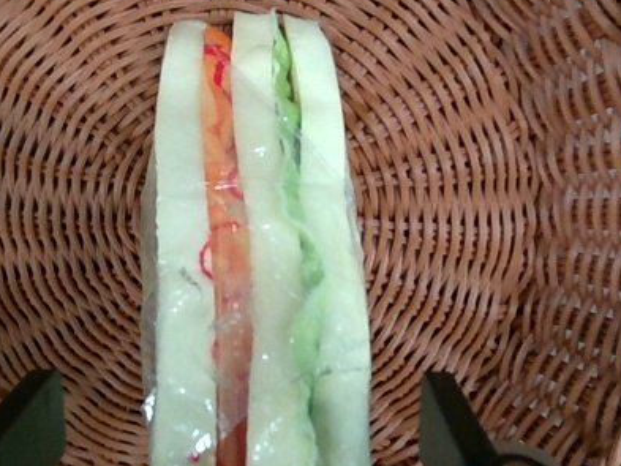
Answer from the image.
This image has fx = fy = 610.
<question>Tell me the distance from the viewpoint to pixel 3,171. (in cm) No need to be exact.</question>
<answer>I'd estimate 21 centimetres.</answer>
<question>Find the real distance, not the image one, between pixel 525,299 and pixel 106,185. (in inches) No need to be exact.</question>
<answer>roughly 6 inches</answer>
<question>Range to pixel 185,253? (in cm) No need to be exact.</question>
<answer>Pixel 185,253 sits about 13 centimetres away.</answer>
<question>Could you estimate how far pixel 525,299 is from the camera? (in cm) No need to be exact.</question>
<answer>Estimated at 22 centimetres.</answer>
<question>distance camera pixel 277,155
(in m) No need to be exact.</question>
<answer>About 0.15 metres.</answer>
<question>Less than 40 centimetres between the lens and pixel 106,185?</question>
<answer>yes</answer>
